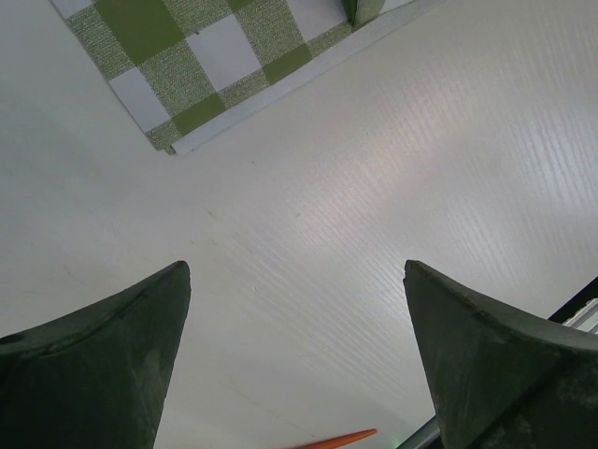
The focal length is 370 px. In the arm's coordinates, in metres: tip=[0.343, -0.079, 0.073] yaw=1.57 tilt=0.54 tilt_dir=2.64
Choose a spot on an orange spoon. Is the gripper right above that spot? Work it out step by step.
Orange spoon: pixel (362, 435)
Spot straight below the gripper: (267, 217)
Gap right in the image: about 0.074 m
Gap up in the image: about -0.214 m
Image right, in the arm's axes = (cos(yaw), sin(yaw)) = (cos(1.57), sin(1.57)) = (0.001, 1.000)
Image up, in the arm's axes = (-sin(yaw), cos(yaw)) = (-1.000, 0.001)
Move = gap right * image right + gap up * image up = 0.074 * (0.001, 1.000) + (-0.214) * (-1.000, 0.001) = (0.214, 0.074) m
Goal = tip + move = (0.343, -0.079) + (0.214, 0.074) = (0.557, -0.005) m
Distance to move = sqrt(0.214^2 + 0.074^2) = 0.226 m
Lined up (within 0.02 m)? 0.226 >= 0.02, so no
